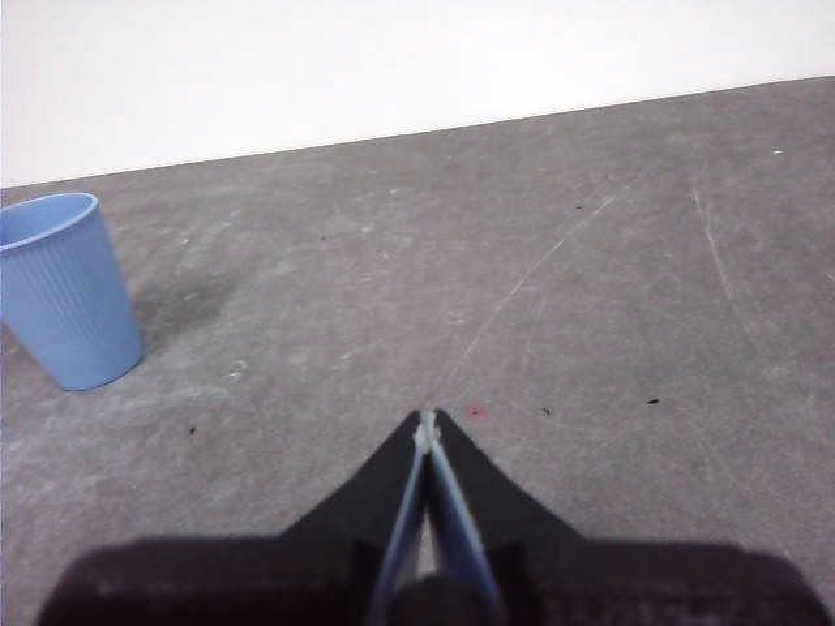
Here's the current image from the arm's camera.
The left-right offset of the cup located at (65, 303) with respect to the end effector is 20.8 centimeters to the left.
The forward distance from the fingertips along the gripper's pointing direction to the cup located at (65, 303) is 20.4 centimeters.
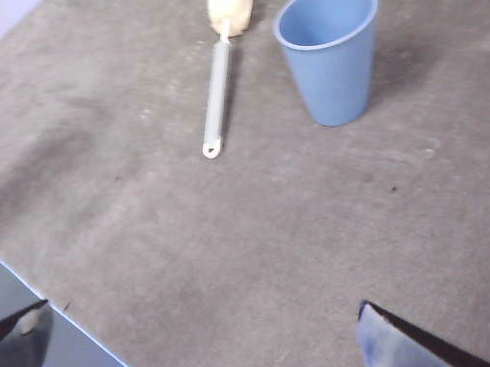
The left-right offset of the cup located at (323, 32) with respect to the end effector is 11.0 centimeters to the right.
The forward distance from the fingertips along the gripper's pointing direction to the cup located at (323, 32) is 33.7 centimeters.
